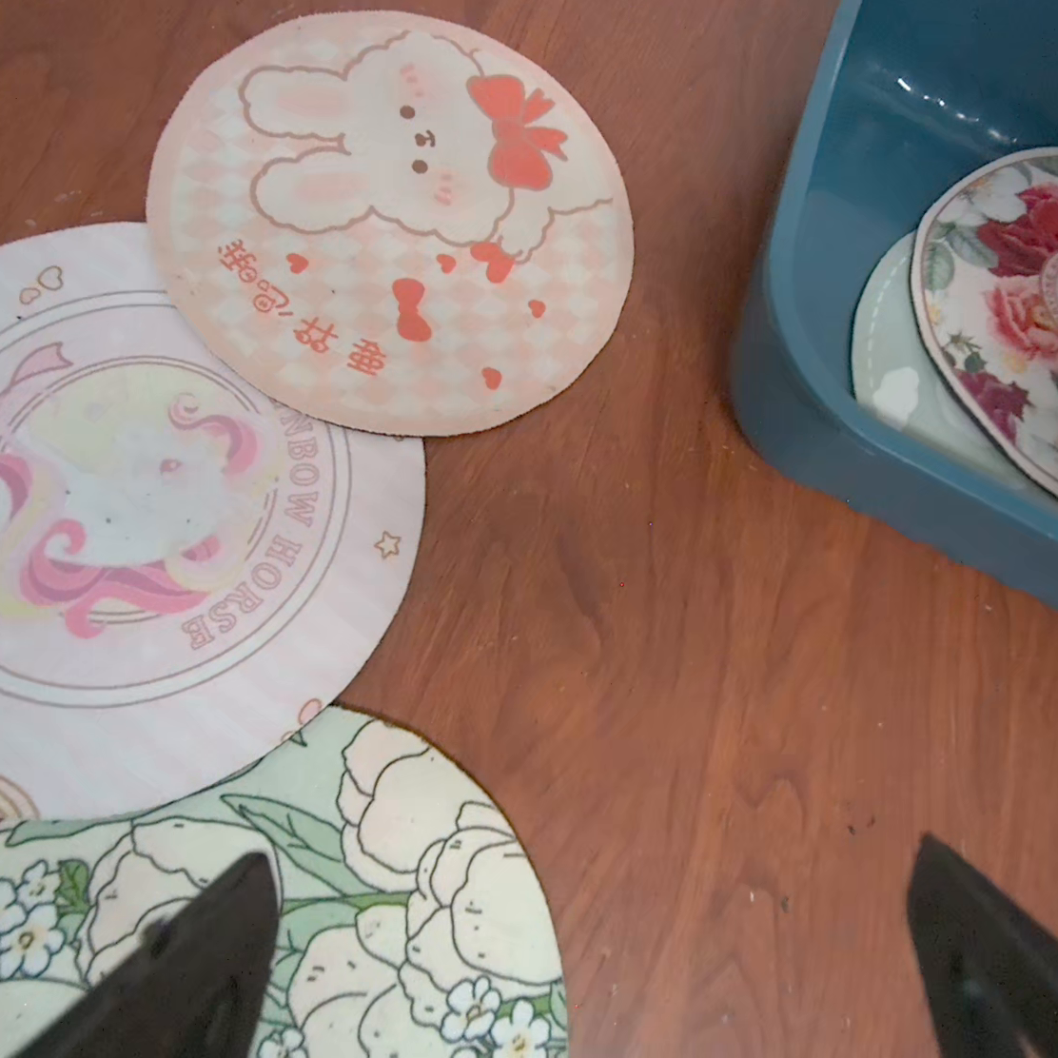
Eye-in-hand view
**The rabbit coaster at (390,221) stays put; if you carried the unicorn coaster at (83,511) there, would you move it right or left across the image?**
right

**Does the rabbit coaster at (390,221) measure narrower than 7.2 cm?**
no

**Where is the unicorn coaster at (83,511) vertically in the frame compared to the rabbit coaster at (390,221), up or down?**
down

